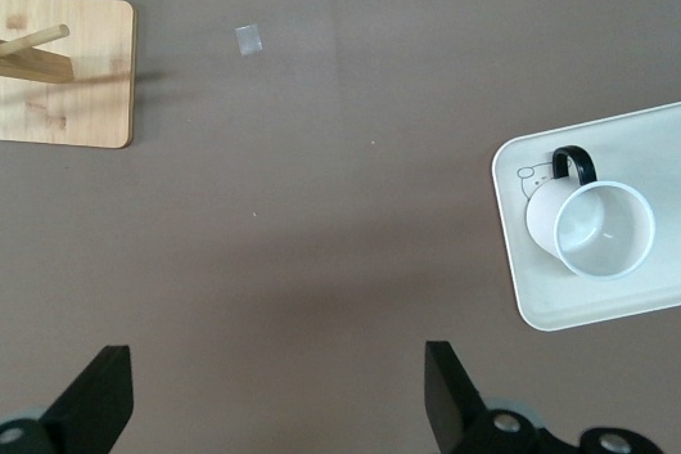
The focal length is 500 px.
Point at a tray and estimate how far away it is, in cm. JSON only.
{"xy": [661, 151], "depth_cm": 53.3}
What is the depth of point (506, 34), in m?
0.53
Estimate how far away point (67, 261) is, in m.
0.57
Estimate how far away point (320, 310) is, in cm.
56.1
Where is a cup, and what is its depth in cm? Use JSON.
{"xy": [595, 224], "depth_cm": 54.2}
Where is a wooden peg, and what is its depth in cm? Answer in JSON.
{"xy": [53, 32], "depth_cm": 39.0}
